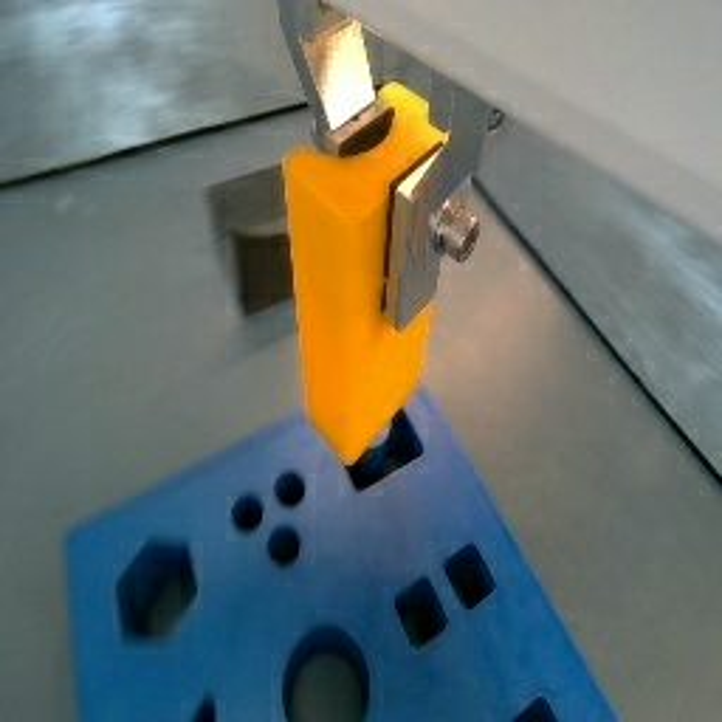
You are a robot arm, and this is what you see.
closer: pixel column 588, row 280 or pixel column 238, row 681 ... pixel column 238, row 681
greater camera distance (pixel column 368, row 252, pixel column 243, row 351) ... pixel column 243, row 351
nearer item, pixel column 413, row 35 vs pixel column 145, row 449 ... pixel column 413, row 35
camera range to pixel column 215, row 351 ... 37.3 cm
Distance (pixel column 238, row 681, pixel column 243, row 351) ... 20.7 cm
point-to-point distance pixel column 368, row 252–pixel column 145, row 449 ... 26.7 cm
